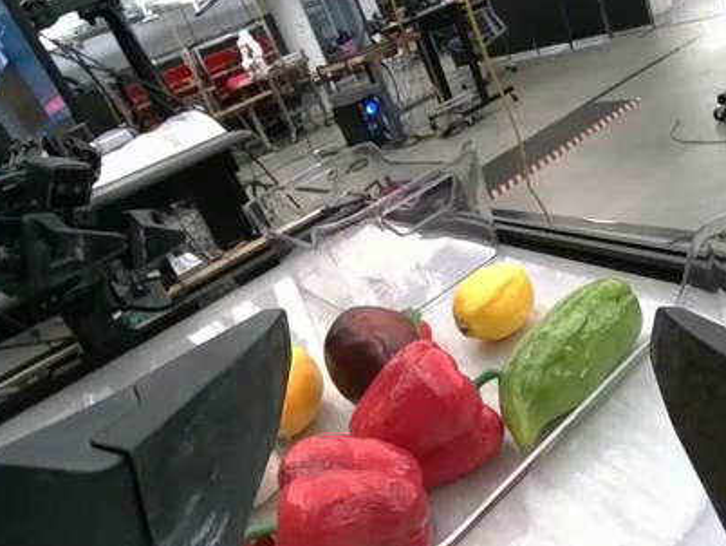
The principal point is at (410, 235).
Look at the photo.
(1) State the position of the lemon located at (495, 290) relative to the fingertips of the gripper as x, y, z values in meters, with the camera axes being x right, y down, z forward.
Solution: [0.044, 0.019, 0.304]
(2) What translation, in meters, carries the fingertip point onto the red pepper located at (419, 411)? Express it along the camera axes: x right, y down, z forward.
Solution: [-0.010, 0.073, 0.197]
